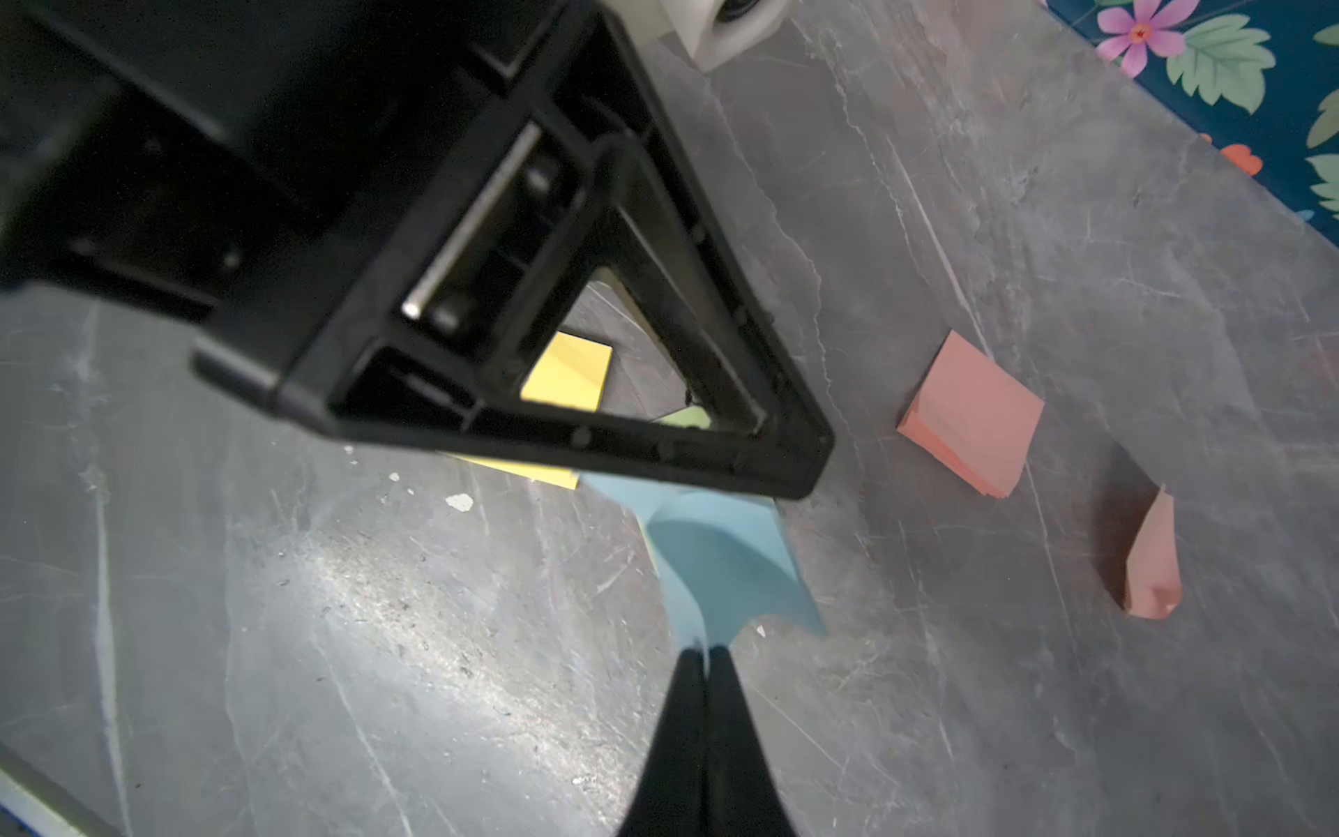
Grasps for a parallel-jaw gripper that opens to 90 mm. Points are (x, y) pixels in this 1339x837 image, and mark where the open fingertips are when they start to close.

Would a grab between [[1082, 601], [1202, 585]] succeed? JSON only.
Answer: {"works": true}

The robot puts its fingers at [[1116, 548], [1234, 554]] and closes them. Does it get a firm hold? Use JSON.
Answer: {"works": false, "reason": "finger_hits_object"}

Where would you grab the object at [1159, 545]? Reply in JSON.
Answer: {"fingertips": [[1117, 620], [1130, 483]]}

